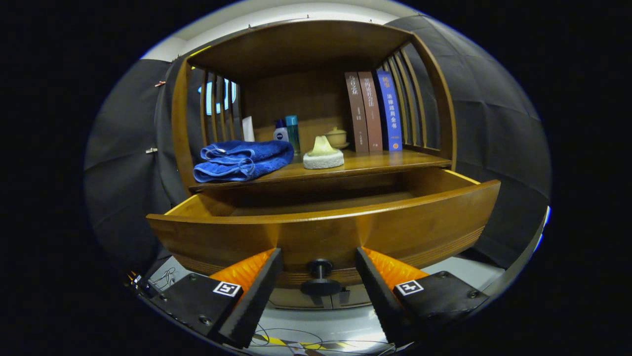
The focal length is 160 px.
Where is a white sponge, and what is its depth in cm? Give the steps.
Pixel: (314, 162)
Endpoints: (303, 162), (343, 157)
Apparent size = √((343 - 303)² + (162 - 157)²) = 40 px
Real size ≈ 6.9 cm
Distance = focal length × real size / apparent size = 160 × 6.9 / 40 = 27.6 cm
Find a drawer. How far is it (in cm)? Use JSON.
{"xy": [411, 214], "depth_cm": 12.9}
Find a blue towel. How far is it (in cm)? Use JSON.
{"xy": [240, 161], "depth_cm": 25.3}
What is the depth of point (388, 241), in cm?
13.7
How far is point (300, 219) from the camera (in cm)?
13.0
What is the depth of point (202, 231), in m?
0.135
